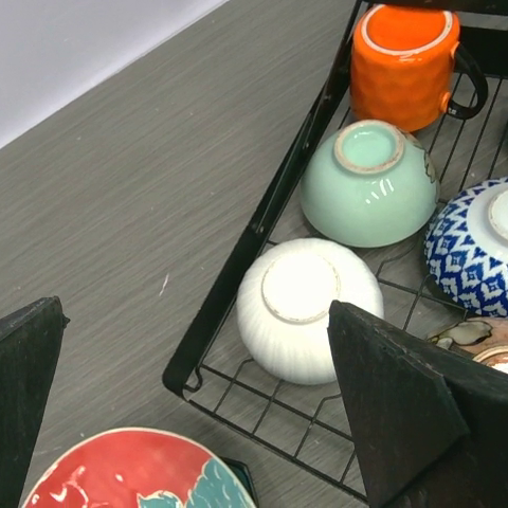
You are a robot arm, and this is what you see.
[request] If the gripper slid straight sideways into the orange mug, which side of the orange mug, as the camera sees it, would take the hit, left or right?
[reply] left
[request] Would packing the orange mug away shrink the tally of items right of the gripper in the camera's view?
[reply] yes
